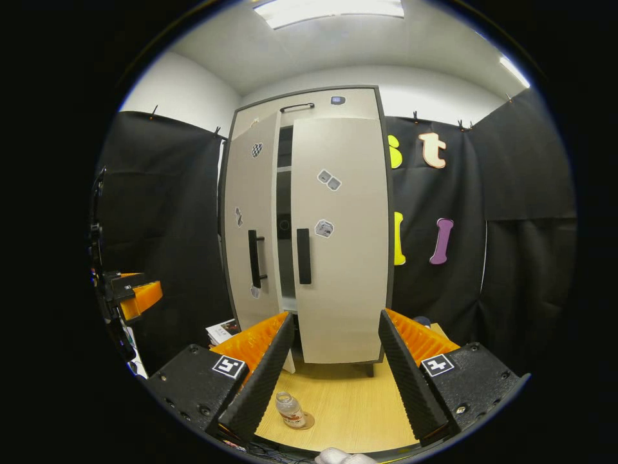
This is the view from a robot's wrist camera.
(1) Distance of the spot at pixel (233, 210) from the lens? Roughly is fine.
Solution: 54 cm
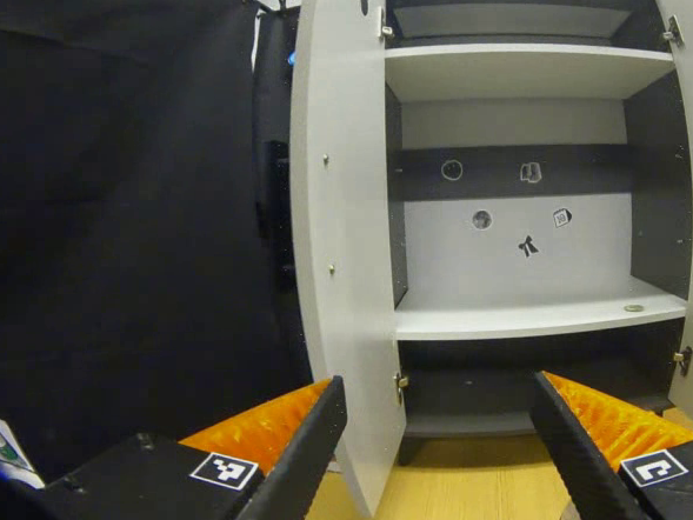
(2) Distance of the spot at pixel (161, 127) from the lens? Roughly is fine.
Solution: 82 cm
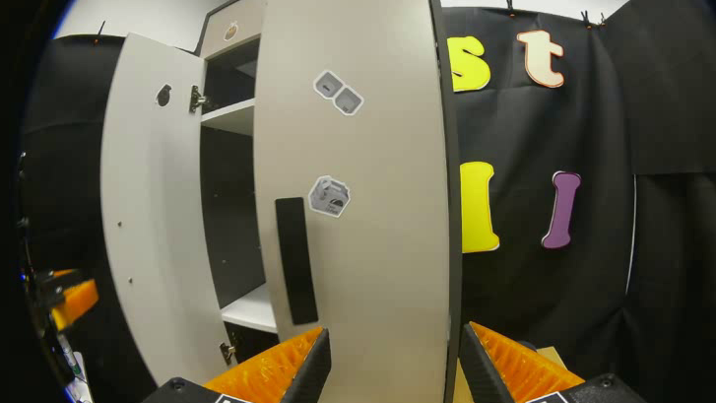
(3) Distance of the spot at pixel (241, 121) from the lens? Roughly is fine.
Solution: 56 cm
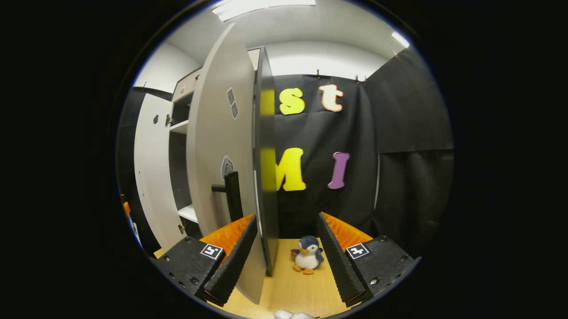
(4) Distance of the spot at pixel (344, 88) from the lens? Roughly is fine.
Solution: 73 cm
